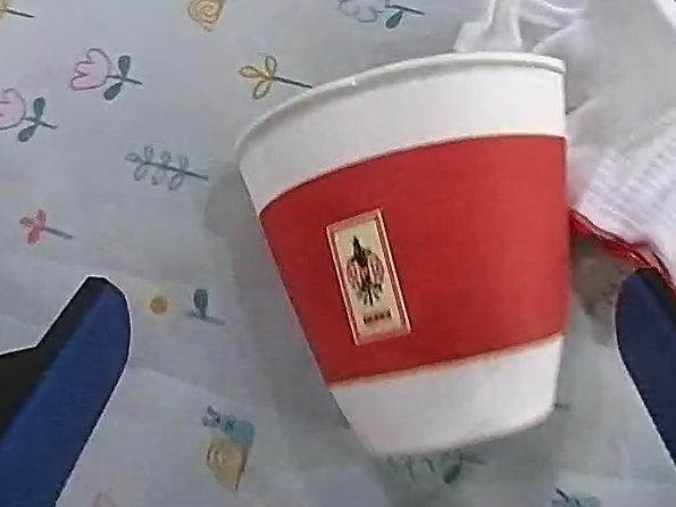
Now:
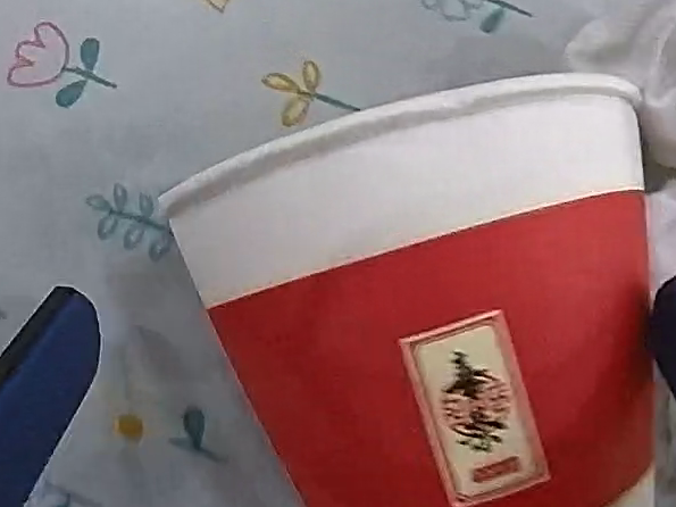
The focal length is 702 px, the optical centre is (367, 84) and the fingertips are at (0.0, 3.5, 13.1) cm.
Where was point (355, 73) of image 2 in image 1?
[304, 61]
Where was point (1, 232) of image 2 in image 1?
[71, 184]
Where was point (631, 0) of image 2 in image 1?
out of view
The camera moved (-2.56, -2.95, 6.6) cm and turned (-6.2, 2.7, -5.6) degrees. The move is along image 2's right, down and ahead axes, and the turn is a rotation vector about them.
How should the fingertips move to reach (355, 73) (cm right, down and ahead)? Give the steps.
Match in image 1: (304, 61)
Lens distortion: small
Corrected for the turn = (304, 61) rotated by (6.2, -2.7, 5.6) degrees = (276, -24)
Shift in y = -24 − 73 = -97 px
Pixels from centre = -24 − 84 = -108 px
Depth = (focal length × move down − pixels from centre × move ahead) / shift = (702 × (-2.95) − (-108) × 6.6) / (-97) = (-2070.9 − (-712.8)) / (-97) = -1358.1 / (-97) = 14.0 cm
Right of the camera = (x − centre x) × depth / focal length = (355 − 367) × 14.0 / 702 = -0.2 cm
Down from the camera = (y − centre y) × depth / focal length = (73 − 84) × 14.0 / 702 = -0.2 cm
From the fingertips = (right, down, depth) − fingertips = (-0.2, -0.2, 14.0) − (0.0, 3.5, 13.1) = (-0.2, -3.7, 0.9) cm
Between the fingers? no
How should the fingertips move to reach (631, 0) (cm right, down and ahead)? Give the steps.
Match in image 1: out of view, so can't triangulate
Depth ≈ 12.5 cm
Right of the camera ≈ 5.0 cm
Down from the camera ≈ -1.6 cm
From the fingertips = (right, down, depth) − fingertips = (5.0, -1.6, 12.5) − (0.0, 3.5, 13.1) = (5.0, -5.1, -0.6) cm
Between the fingers? no
